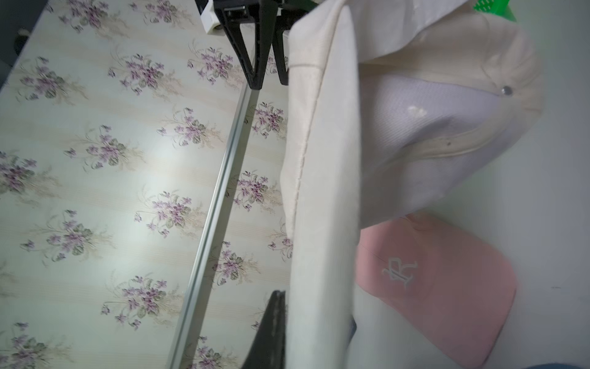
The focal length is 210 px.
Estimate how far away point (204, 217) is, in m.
0.60
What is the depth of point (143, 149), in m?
0.58
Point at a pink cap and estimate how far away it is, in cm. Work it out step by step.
Position in the image: (431, 269)
Edges: (406, 318), (471, 235)
Size in pixels = √((471 - 406)² + (318 - 235)²) = 105 px
Physical size ≈ 16.2 cm
Depth = focal length · physical size / size in pixels = 210 · 16.2 / 105 = 32.4 cm
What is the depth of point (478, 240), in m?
0.29
